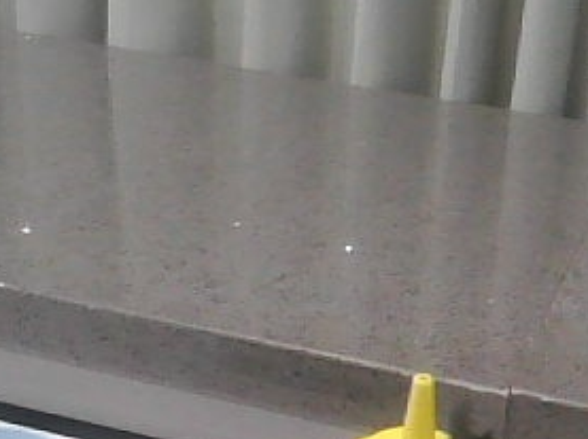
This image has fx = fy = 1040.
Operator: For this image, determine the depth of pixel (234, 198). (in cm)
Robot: 79.7 cm or so.
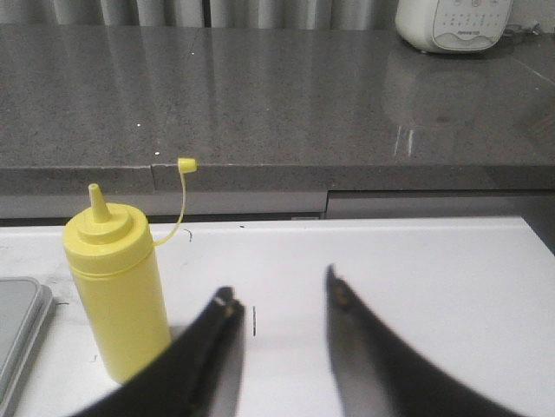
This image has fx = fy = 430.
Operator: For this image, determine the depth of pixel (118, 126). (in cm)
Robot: 59.9 cm or so.
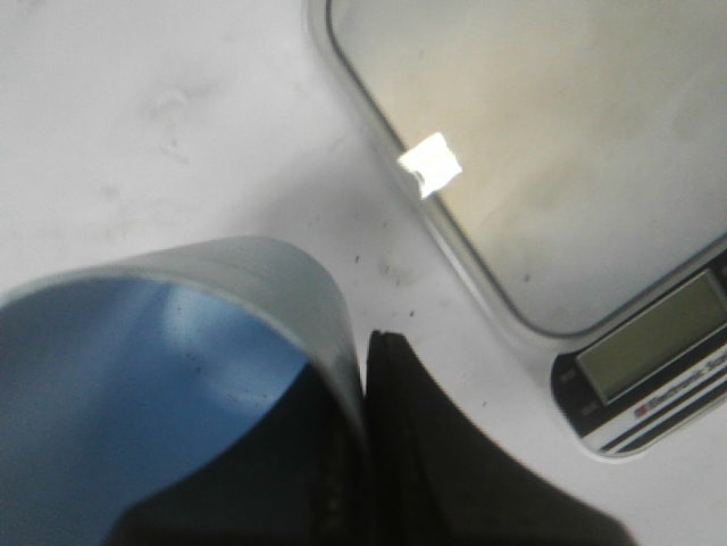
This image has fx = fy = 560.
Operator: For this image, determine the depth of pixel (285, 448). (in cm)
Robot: 7.5 cm or so.
